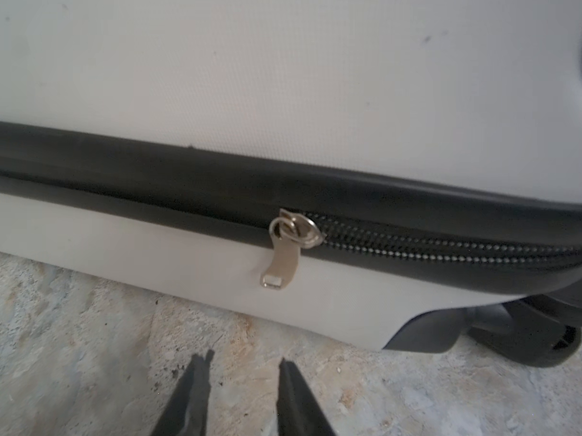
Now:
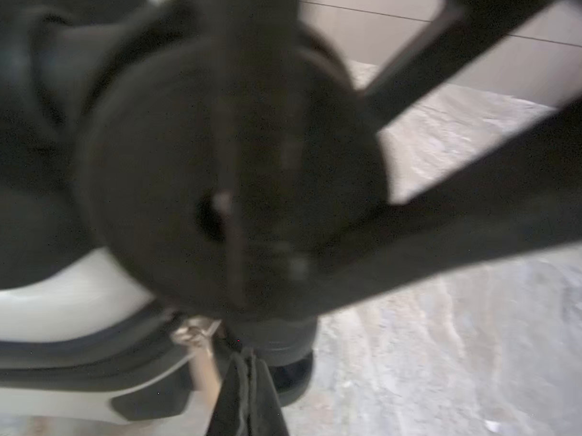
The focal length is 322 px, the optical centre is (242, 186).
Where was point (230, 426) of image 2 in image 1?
on the gripper
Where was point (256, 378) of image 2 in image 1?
on the gripper
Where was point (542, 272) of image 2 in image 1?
out of view
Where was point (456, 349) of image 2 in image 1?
out of view
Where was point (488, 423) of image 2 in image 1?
out of view
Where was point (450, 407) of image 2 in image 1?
out of view
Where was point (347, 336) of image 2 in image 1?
out of view
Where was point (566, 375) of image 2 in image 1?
out of view
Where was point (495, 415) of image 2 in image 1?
out of view
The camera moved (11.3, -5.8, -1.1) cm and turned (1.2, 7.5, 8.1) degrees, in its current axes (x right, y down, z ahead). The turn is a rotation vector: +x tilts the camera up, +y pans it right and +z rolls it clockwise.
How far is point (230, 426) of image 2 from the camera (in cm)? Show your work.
In image 1: it moves with the camera, so can't triangulate
Depth ≈ 6.5 cm
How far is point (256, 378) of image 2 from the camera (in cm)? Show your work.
In image 1: it moves with the camera, so can't triangulate
Depth ≈ 8.0 cm
